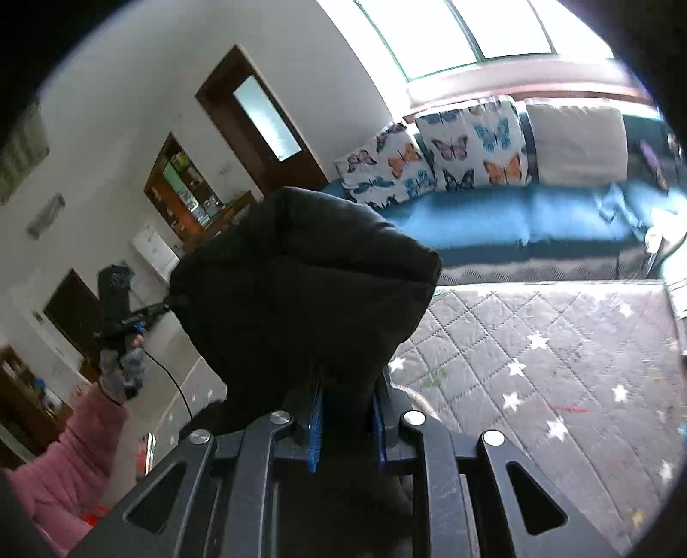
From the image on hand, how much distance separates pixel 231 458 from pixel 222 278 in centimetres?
10.9

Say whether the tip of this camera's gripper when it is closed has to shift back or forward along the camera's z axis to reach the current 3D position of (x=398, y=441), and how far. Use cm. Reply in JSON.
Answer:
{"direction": "back", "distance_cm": 6.0}

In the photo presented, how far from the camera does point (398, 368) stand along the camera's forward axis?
15.39 inches

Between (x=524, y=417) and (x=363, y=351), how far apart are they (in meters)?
0.257

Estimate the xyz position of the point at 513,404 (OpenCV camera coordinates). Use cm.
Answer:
(20.1, 13.4, 24.7)

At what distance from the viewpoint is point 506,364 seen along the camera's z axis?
29.3 cm

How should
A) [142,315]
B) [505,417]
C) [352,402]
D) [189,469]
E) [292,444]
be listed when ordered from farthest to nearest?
1. [142,315]
2. [505,417]
3. [352,402]
4. [292,444]
5. [189,469]

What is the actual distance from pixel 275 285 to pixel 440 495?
0.377ft

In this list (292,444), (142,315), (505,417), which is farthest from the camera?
(142,315)

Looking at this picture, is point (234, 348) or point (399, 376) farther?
point (399, 376)

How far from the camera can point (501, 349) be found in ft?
1.022

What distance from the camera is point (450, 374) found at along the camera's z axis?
0.333 m

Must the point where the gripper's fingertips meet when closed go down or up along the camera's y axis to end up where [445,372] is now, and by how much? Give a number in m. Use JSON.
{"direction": "down", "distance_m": 0.075}

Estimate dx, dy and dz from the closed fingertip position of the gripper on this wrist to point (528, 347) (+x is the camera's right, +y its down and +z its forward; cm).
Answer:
(24.3, 3.7, 15.5)

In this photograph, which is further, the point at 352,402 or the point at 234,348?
the point at 234,348

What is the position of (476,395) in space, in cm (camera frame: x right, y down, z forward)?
(16.8, 13.1, 28.9)

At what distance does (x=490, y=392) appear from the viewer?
28.0cm

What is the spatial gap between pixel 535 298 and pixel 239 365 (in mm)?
396

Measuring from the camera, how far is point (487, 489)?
47mm

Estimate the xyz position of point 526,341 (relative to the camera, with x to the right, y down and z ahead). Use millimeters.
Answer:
(246, 65, 293)

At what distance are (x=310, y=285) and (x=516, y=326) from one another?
0.331 meters

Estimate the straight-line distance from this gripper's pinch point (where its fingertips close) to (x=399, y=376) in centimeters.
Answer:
27.7

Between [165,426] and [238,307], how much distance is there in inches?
28.00

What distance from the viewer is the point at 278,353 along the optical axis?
13.1cm

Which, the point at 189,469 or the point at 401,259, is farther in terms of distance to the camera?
the point at 401,259

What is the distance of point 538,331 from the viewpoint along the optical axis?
0.288 meters

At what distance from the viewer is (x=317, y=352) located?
117mm
